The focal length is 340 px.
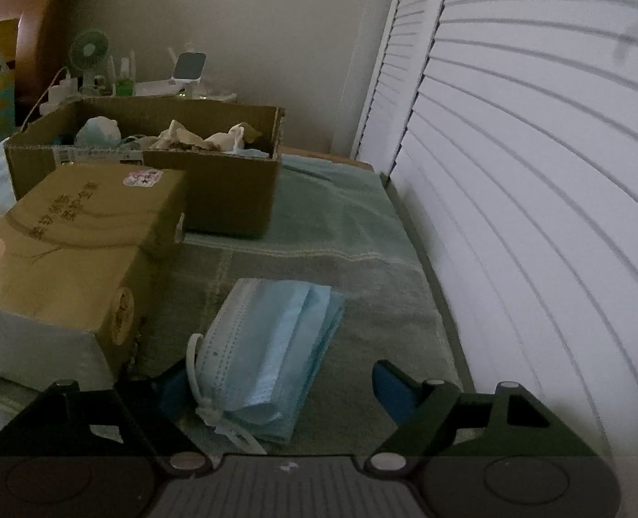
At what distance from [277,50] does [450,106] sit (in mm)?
662

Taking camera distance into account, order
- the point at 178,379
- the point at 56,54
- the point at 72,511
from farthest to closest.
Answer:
the point at 56,54 > the point at 178,379 > the point at 72,511

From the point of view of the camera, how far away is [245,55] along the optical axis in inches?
30.34

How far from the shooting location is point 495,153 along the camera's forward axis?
0.21 metres

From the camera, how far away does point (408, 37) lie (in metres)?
0.54

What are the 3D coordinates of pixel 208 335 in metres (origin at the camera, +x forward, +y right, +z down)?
(0.136, -0.046, 0.032)

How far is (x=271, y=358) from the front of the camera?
0.433 feet

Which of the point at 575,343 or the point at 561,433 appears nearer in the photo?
the point at 561,433

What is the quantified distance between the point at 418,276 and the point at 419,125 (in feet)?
0.69

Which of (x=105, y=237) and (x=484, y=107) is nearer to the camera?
(x=105, y=237)

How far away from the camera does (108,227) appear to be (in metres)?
0.13

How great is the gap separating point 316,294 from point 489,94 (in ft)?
0.69

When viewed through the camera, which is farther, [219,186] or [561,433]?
[219,186]

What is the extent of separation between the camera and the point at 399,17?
2.002 feet

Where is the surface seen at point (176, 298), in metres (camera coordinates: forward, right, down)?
(0.185, -0.083, 0.022)

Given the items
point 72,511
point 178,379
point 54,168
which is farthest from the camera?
point 54,168

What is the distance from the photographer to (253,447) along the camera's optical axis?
12.2 centimetres

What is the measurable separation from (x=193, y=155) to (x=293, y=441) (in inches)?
6.81

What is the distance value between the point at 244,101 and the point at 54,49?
0.58 metres

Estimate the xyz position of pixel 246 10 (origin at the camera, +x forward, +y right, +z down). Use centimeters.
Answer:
(69.4, -16.9, -65.1)

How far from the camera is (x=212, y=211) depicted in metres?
0.23

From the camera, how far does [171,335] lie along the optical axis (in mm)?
163

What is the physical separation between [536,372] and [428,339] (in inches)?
2.92
